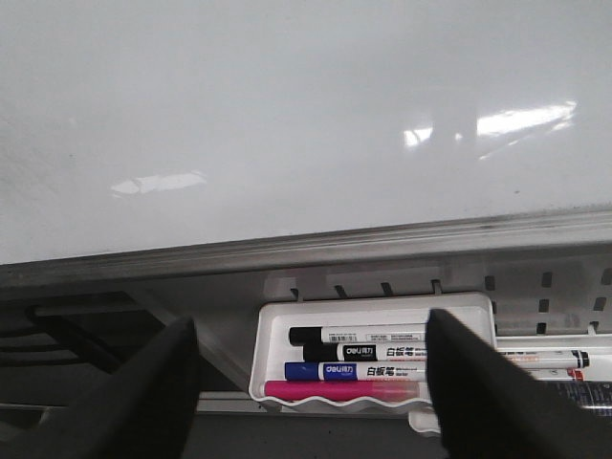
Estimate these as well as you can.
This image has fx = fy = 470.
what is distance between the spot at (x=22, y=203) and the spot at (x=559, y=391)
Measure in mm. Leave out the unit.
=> 451
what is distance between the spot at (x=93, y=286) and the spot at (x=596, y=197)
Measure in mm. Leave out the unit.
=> 316
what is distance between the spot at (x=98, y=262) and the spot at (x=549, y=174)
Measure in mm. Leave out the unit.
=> 285
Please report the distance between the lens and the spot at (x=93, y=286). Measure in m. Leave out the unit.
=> 0.334
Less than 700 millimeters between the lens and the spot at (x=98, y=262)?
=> Yes
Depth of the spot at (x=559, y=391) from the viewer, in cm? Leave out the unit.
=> 40.3
